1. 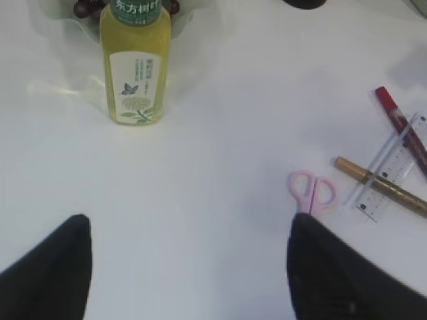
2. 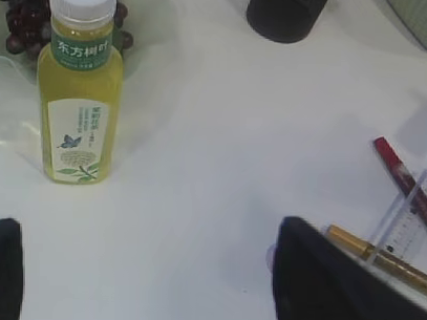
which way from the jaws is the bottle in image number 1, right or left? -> left
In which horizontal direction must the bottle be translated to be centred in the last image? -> right
